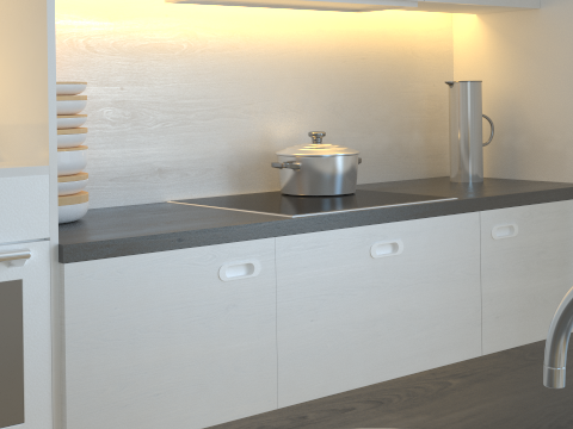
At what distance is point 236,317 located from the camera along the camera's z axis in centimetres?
261

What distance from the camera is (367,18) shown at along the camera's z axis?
3.66 meters

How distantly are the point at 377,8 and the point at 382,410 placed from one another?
96.7 inches

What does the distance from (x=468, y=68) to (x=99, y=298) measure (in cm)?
205

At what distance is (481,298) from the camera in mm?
3225

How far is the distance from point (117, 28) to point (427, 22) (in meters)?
1.35

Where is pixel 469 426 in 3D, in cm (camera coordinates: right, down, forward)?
(17, 20, 104)

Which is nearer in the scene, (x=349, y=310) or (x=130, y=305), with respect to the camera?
(x=130, y=305)

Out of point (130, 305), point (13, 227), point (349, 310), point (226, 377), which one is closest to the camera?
point (13, 227)

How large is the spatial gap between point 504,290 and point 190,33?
1.23m

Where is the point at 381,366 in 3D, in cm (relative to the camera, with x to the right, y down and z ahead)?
(26, 41, 296)

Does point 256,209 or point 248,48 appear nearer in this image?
point 256,209

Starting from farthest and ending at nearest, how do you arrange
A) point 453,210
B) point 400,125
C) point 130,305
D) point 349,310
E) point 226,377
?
point 400,125 → point 453,210 → point 349,310 → point 226,377 → point 130,305

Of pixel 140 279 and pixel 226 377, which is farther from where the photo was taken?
pixel 226 377

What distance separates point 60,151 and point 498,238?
4.56 ft

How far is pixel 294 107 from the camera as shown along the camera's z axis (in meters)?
3.46

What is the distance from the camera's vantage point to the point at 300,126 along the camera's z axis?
11.4 feet

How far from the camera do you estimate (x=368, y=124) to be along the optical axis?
370 cm

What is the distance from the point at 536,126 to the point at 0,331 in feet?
7.15

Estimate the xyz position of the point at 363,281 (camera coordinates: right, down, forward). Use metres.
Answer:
(0.20, 0.18, 2.89)

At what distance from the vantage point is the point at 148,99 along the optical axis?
308cm

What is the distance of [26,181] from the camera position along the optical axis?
222 centimetres

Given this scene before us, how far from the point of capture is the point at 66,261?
2.28m
